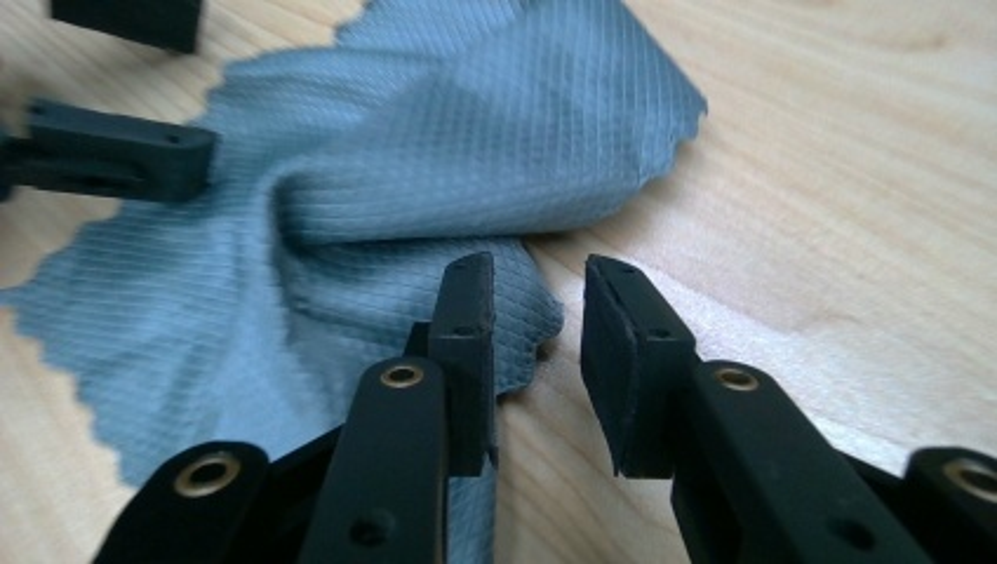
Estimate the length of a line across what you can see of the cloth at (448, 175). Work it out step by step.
Physical size ≈ 17.7 cm
Edges: (92, 423), (650, 36)
Apparent size = sqrt((650 - 92)^2 + (423 - 36)^2) = 679 px
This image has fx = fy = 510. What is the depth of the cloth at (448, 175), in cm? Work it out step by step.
Depth = focal length * physical size / apparent size = 510 * 17.7 / 679 = 13.3 cm
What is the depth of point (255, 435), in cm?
10.1
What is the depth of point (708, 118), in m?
0.15
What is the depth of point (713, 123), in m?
0.14
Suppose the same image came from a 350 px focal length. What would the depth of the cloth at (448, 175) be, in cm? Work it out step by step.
Depth = focal length * physical size / apparent size = 350 * 17.7 / 679 = 9.1 cm
